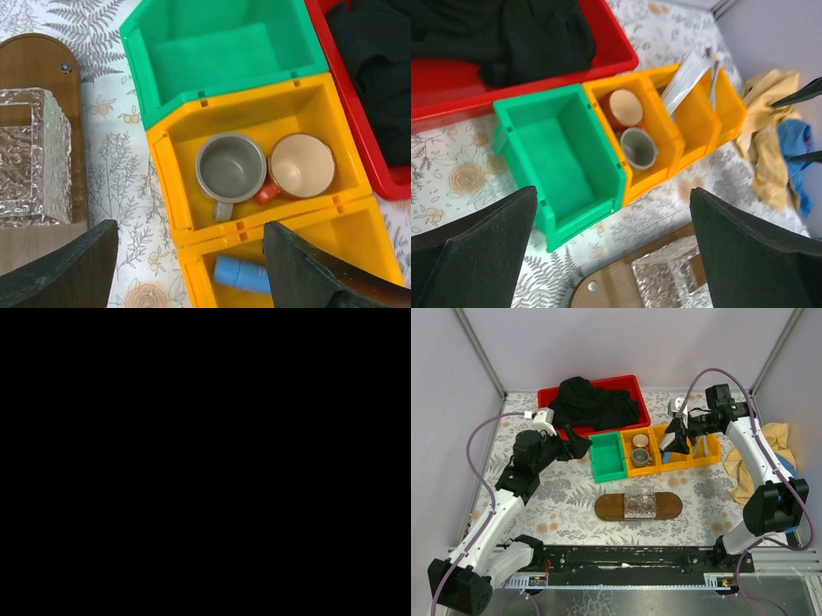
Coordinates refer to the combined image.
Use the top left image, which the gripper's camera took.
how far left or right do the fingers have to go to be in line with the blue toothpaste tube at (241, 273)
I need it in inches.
Close to 1.9 in to the right.
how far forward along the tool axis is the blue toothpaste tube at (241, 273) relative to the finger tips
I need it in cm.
The blue toothpaste tube at (241, 273) is 6.9 cm ahead.
